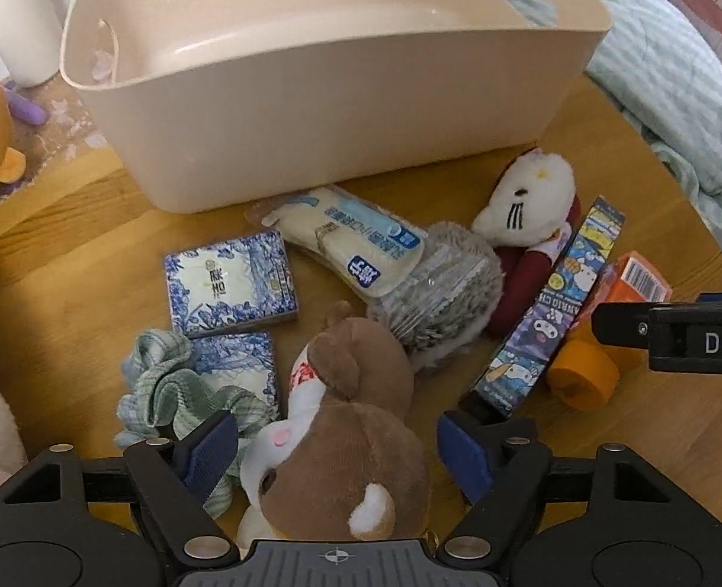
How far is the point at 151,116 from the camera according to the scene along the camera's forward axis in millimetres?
150

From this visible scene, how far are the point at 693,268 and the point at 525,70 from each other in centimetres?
19.0

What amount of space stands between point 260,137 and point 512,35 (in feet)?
0.39

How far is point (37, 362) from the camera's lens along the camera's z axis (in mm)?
194

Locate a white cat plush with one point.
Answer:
(529, 198)

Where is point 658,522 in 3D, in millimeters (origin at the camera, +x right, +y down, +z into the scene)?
(54, 39, 57)

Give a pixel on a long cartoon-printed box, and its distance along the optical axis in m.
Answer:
(552, 305), 0.199 m

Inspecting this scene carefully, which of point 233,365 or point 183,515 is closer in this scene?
point 183,515

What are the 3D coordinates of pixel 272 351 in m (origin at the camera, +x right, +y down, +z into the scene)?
(-0.040, 0.026, 0.198)

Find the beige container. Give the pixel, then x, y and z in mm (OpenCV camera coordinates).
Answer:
(339, 103), at (-9, -82, 178)

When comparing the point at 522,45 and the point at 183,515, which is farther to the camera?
the point at 522,45

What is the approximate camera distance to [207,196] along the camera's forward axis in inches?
8.36

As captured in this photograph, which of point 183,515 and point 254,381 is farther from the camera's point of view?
point 254,381

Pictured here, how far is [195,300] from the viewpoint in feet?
0.64

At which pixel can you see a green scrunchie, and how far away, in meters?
[173, 394], 0.169 meters

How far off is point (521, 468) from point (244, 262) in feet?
0.52

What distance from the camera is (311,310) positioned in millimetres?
217

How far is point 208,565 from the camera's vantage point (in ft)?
0.18

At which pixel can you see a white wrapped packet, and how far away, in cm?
(351,240), 20.4 cm

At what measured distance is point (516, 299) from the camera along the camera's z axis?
0.20 meters

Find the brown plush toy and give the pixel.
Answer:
(345, 447)

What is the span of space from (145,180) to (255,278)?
0.246ft

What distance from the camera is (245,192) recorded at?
0.22 meters
